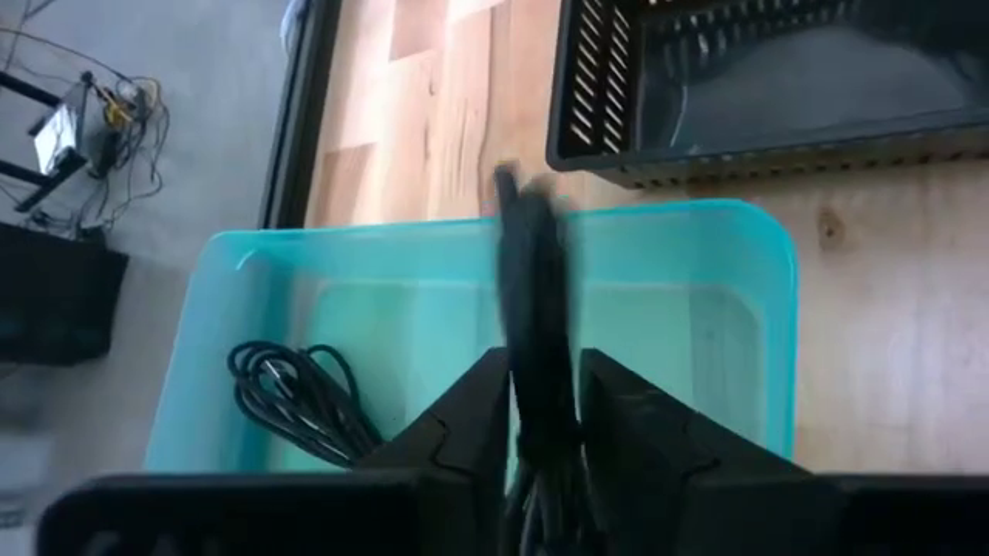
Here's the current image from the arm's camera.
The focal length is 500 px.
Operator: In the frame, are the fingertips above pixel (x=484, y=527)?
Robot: yes
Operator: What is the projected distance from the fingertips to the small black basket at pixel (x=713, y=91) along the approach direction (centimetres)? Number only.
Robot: 12
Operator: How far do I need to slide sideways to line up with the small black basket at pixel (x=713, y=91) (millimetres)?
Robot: 75 right
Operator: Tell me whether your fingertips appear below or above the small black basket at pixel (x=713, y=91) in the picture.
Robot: below
